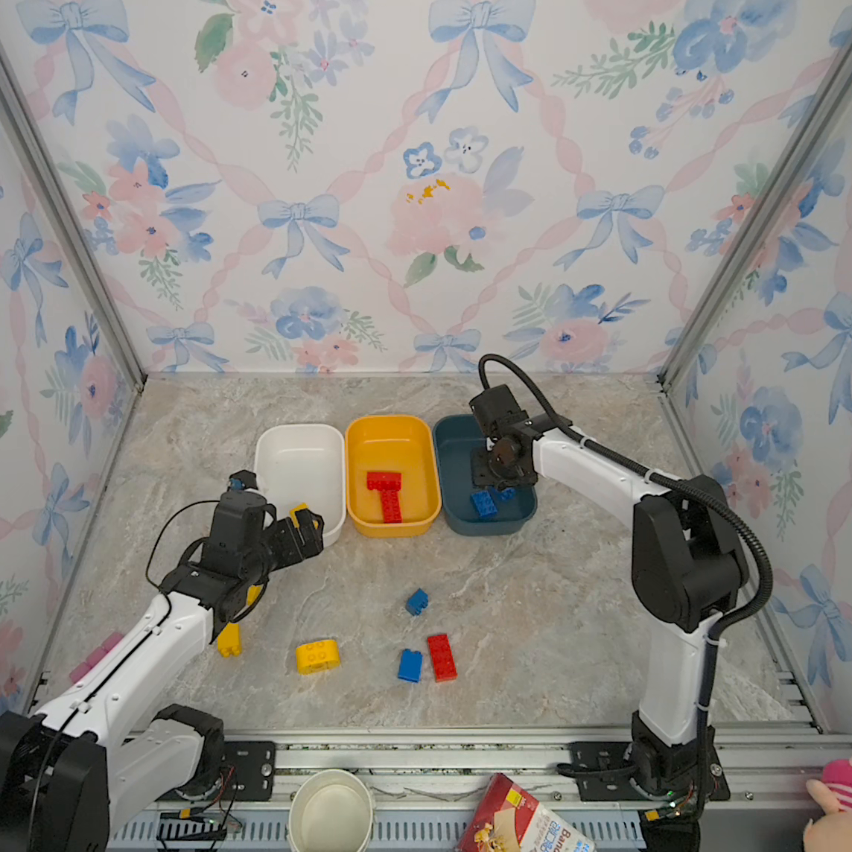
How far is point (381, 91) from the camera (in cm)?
83.7
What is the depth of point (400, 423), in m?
1.07
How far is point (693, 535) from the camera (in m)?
0.59
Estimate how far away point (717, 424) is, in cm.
110.7
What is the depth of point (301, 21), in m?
0.77
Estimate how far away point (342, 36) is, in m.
0.79
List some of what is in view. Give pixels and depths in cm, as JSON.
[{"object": "red lego brick", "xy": [376, 480], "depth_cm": 102.2}, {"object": "aluminium front rail", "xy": [416, 780], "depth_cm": 75.6}, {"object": "small blue lego brick", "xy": [419, 599], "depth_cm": 89.0}, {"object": "large yellow lego brick", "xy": [321, 655], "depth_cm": 82.1}, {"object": "blue lego brick", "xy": [409, 669], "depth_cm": 83.6}]
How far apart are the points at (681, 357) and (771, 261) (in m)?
0.27
